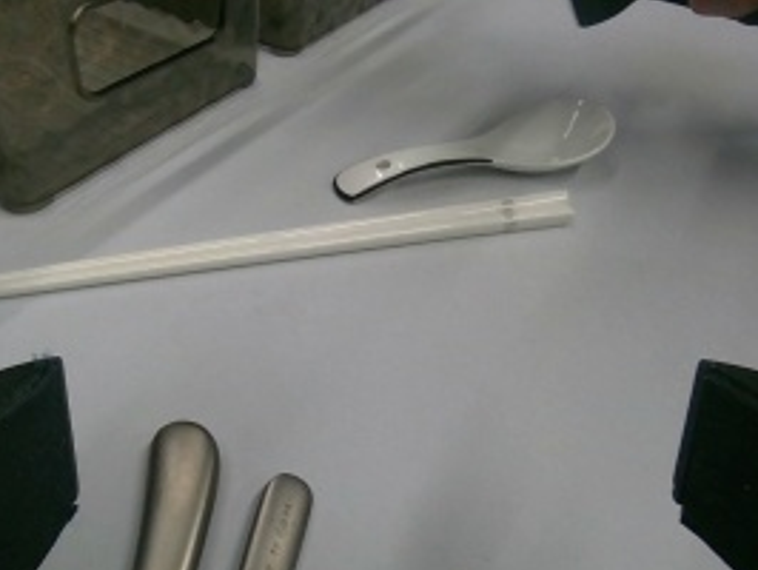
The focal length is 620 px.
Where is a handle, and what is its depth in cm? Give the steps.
Pixel: (183, 477)
Opposite edges: (137, 549), (199, 561)
Apparent size = √((199 − 137)² + (561 − 549)²) = 63 px
True size ≈ 1.5 cm
Distance = focal length × true size ÷ apparent size = 620 × 1.5 ÷ 63 = 14.8 cm
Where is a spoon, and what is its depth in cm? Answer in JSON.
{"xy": [557, 132], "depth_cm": 28.3}
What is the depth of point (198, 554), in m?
0.147
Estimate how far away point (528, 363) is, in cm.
20.5
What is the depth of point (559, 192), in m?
0.272
